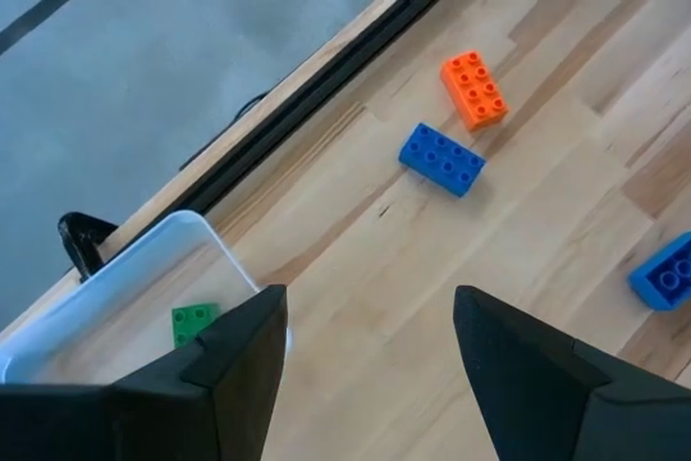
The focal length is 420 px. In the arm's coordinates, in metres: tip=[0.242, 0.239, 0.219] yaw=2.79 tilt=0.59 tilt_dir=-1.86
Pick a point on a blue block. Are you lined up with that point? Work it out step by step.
Blue block: at (675, 274)
Spot straight below the gripper: (367, 327)
Gap right in the picture ≈ 0.236 m
Gap up in the picture ≈ 0.036 m
Picture right, in the arm's axes = (cos(yaw), sin(yaw)) = (cos(2.79), sin(2.79)) = (-0.939, 0.344)
Picture up, in the arm's axes = (-sin(yaw), cos(yaw)) = (-0.344, -0.939)
Move = gap right × picture right + gap up × picture up = 0.236 × (-0.939, 0.344) + 0.036 × (-0.344, -0.939) = (-0.234, 0.047) m
Goal = tip + move = (0.242, 0.239) + (-0.234, 0.047) = (0.008, 0.286) m
Distance to move = √((-0.234)² + 0.047²) = 0.239 m
Lined up (within 0.02 m)? 0.239 ≥ 0.02, so no
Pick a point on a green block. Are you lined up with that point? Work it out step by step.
Green block: at (197, 315)
Spot straight below the gripper: (367, 327)
Gap right in the picture ≈ -0.132 m
Gap up in the picture ≈ 0.009 m
Picture right, in the arm's axes = (cos(yaw), sin(yaw)) = (cos(2.79), sin(2.79)) = (-0.939, 0.344)
Picture up, in the arm's axes = (-sin(yaw), cos(yaw)) = (-0.344, -0.939)
Move = gap right × picture right + gap up × picture up = -0.132 × (-0.939, 0.344) + 0.009 × (-0.344, -0.939) = (0.121, -0.054) m
Goal = tip + move = (0.242, 0.239) + (0.121, -0.054) = (0.363, 0.185) m
Distance to move = √(0.121² + (-0.054)²) = 0.133 m
Lined up (within 0.02 m)? 0.133 ≥ 0.02, so no
